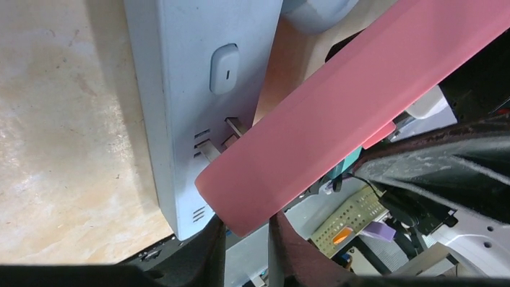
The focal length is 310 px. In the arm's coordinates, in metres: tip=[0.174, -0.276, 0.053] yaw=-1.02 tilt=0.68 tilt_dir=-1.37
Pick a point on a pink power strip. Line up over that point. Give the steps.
Pink power strip: pixel (428, 34)
Going straight down, the gripper lands at: (188, 140)
Gap right in the picture ≈ 0.066 m
Gap up in the picture ≈ 0.075 m
Picture right, in the arm's axes = (cos(yaw), sin(yaw)) = (cos(-1.02), sin(-1.02)) = (0.523, -0.852)
Picture up, in the arm's axes = (-sin(yaw), cos(yaw)) = (0.852, 0.523)
Move = gap right × picture right + gap up × picture up = 0.066 × (0.523, -0.852) + 0.075 × (0.852, 0.523) = (0.098, -0.017) m
Goal = tip + move = (0.174, -0.276) + (0.098, -0.017) = (0.272, -0.293) m
Distance to move = √(0.098² + (-0.017)²) = 0.099 m
Already lined up (within 0.02 m)? 0.099 ≥ 0.02, so no
